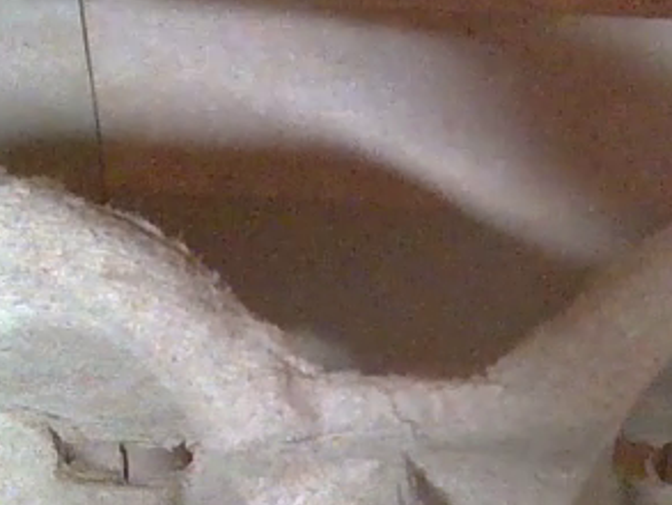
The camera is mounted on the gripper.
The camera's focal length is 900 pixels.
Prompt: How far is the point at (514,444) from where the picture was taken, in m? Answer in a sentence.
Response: The distance between the lens and the point at (514,444) is 0.072 m.

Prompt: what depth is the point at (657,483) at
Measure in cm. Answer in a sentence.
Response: Along the camera's viewing axis, the point at (657,483) is 11.1 cm out.

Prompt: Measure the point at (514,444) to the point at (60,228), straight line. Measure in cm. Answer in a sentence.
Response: The segment joining the point at (514,444) and the point at (60,228) has a length of 4.0 cm.

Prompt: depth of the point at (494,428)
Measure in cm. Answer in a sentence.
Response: From the viewpoint of this photo, the point at (494,428) is 7.1 cm away.

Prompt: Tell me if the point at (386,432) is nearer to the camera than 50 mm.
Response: no

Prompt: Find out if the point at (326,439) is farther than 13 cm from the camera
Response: no

